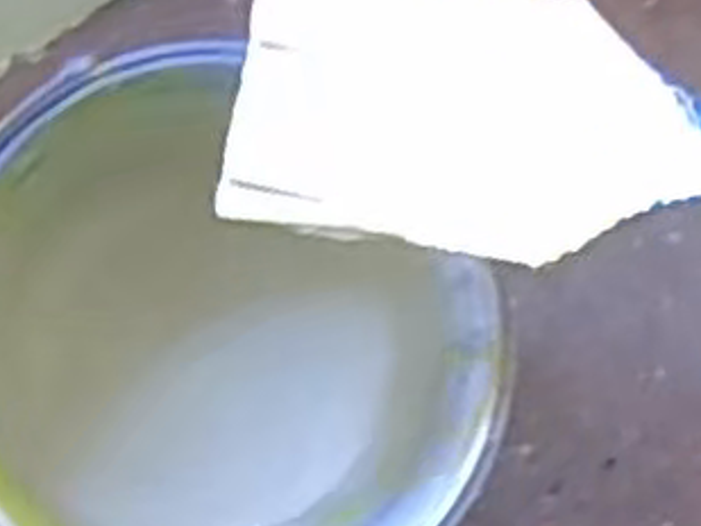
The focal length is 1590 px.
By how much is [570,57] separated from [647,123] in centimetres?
2.7

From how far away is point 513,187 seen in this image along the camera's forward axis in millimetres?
412

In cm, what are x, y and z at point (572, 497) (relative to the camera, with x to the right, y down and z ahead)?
(9.1, 9.6, 65.6)

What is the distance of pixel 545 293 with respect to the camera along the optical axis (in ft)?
2.17

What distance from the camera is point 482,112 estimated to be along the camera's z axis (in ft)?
1.37

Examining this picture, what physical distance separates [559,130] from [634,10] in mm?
280

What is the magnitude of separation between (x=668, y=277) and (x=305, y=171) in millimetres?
291

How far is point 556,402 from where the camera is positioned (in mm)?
659

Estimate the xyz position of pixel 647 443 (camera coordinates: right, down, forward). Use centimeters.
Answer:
(12.2, 7.4, 65.5)

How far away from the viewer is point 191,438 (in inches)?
25.81

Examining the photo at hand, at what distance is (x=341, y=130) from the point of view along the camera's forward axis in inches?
16.25

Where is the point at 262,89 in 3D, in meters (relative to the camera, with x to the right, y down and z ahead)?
(-0.023, -0.045, 0.414)

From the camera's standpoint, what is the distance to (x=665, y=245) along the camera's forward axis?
66.1cm

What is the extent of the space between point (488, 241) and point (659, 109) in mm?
56

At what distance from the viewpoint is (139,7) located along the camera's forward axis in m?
0.70

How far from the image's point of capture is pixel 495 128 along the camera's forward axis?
415 millimetres
